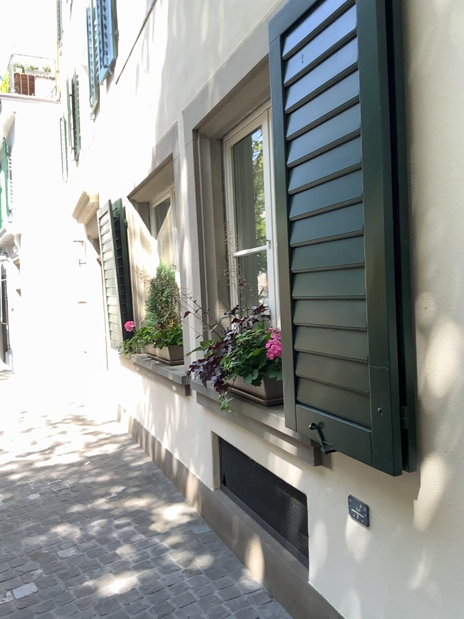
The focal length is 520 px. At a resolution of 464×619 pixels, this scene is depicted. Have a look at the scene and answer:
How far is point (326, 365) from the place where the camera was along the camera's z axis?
1706mm

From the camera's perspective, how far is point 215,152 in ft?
10.3

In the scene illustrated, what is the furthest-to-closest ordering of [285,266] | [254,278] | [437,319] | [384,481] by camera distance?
[254,278]
[285,266]
[384,481]
[437,319]

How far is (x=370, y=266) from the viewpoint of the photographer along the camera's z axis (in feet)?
4.78

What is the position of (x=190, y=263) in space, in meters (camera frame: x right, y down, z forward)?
(-0.26, -0.28, 3.24)

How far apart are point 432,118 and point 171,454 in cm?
319

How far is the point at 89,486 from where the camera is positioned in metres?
4.00

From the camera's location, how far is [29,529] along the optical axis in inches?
131

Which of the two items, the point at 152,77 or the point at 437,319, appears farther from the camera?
the point at 152,77

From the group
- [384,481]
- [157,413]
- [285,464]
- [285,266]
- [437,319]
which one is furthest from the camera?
[157,413]

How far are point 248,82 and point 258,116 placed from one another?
8.1 inches

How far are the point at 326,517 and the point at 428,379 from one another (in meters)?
0.82

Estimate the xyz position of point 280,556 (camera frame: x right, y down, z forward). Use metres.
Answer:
(0.21, 1.12, 2.33)

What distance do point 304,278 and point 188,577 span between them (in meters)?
1.74

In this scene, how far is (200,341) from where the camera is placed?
2.87 meters

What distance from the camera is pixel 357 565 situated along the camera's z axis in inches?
70.0

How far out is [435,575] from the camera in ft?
4.74

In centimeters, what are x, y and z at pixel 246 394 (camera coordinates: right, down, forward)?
(6, 39, 231)

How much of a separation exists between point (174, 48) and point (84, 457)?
351cm

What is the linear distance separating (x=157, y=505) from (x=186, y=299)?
55.9 inches

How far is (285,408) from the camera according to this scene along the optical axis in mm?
2004

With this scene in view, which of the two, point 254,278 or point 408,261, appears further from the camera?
point 254,278
